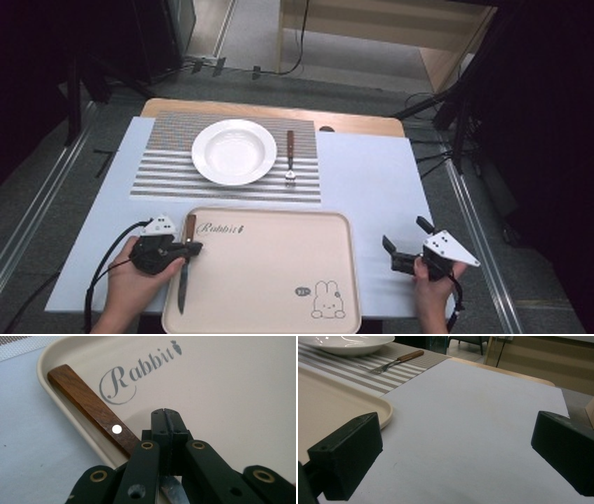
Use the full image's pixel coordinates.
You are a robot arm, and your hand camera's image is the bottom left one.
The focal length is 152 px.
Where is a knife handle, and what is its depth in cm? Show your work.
Pixel: (86, 406)
Opposite edges: (86, 417), (102, 401)
Apparent span = sqrt((102 - 86)^2 + (417 - 401)^2) = 23 px
Real span ≈ 1.5 cm
Distance from the camera = focal length * real span / apparent span = 152 * 1.5 / 23 = 9.9 cm
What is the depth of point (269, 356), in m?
0.192
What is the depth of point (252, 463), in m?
0.124
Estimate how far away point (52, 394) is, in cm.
9.4
